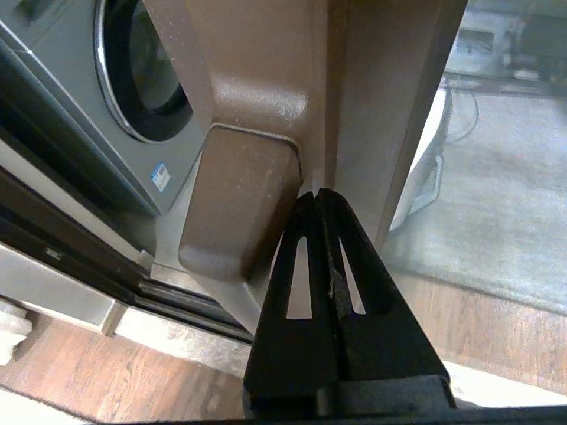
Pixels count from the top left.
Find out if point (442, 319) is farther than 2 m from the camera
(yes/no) No
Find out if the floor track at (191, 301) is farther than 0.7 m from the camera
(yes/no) Yes
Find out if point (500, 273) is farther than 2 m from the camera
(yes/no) No
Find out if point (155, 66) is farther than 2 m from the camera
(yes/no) No
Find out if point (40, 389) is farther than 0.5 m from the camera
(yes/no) Yes
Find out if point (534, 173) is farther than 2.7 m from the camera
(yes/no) No
